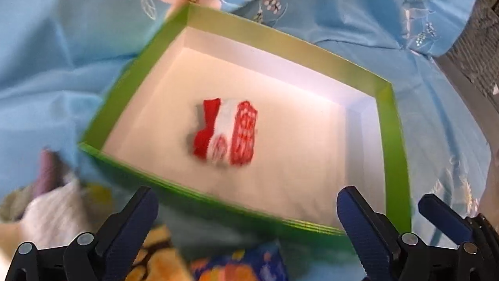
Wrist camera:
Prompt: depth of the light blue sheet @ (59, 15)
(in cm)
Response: Roughly 16.5 centimetres.

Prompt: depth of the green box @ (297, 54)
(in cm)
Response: Roughly 27.4 centimetres.

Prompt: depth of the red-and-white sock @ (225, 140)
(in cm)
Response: Roughly 20.3 centimetres.

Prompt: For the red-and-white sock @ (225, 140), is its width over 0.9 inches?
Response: Yes

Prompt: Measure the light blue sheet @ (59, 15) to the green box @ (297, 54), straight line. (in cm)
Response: roughly 26.5 centimetres

